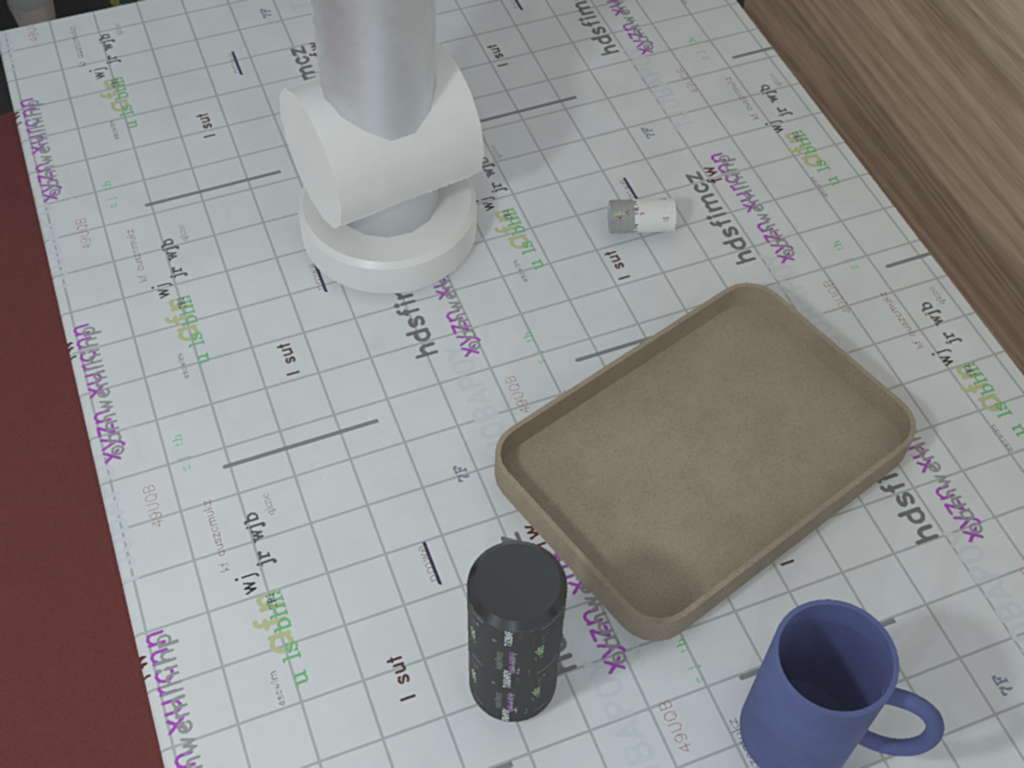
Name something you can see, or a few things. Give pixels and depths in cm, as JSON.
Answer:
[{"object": "battery", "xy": [641, 215], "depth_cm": 96.6}, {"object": "tray", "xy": [701, 457], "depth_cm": 86.2}]

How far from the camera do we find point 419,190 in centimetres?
89.3

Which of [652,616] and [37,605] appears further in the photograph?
[37,605]

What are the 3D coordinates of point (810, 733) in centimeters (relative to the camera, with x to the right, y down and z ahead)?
(15.9, 18.6, 67.2)

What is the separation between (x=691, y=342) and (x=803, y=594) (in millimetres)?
208

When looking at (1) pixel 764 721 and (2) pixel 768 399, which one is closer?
(1) pixel 764 721

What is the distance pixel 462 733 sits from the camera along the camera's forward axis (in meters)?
0.749

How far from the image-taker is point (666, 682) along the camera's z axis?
2.525ft

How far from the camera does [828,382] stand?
0.901 metres

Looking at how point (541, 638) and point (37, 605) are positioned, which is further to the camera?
point (37, 605)

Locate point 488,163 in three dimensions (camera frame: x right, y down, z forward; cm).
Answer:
(-1.9, -18.0, 102.8)

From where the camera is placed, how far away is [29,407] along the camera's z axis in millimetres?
1647

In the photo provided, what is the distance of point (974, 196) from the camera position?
1139 mm

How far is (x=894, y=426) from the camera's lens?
87.9 cm

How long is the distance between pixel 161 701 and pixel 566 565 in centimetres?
26.3

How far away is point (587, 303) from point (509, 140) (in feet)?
0.600

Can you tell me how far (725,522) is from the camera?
2.731 ft

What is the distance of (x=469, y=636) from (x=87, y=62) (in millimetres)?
670
